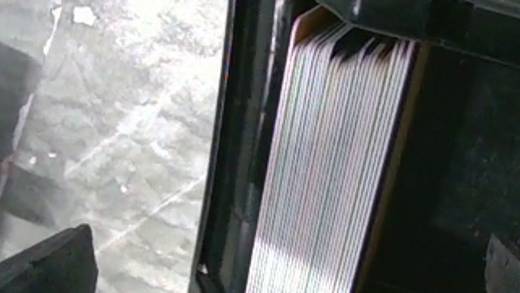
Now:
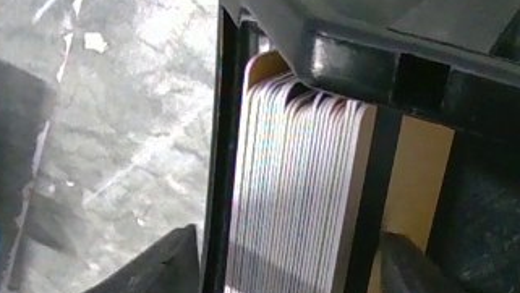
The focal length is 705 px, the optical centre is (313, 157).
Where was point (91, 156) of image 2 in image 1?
[75, 126]
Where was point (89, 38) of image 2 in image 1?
[79, 12]
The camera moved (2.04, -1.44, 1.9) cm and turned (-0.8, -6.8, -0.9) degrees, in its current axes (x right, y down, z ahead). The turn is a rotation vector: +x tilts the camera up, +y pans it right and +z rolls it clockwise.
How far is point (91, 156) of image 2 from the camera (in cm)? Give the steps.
Same point in image 1: (75, 126)
Lens distortion: small
With the camera's turn undone = (75, 126) rotated by (0.8, 6.8, 0.9) degrees = (165, 114)
Shift in x = 165 - 91 = 74 px
Pixels from centre = 165 - 313 = -148 px
Depth = (focal length * move right - pixels from centre * move ahead) / shift = (705 * 2.04 - (-148) * 1.9) / 74 = (1438.2 - (-281.2)) / 74 = 1719.4 / 74 = 23.2 cm
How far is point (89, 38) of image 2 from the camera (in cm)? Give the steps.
Same point in image 1: (79, 12)
Lens distortion: small
With the camera's turn undone = (79, 12) rotated by (0.8, 6.8, 0.9) degrees = (171, 3)
Shift in x = 171 - 89 = 82 px
Pixels from centre = 171 - 313 = -142 px
Depth = (focal length * move right - pixels from centre * move ahead) / shift = (705 * 2.04 - (-142) * 1.9) / 82 = (1438.2 - (-269.8)) / 82 = 1708 / 82 = 20.8 cm
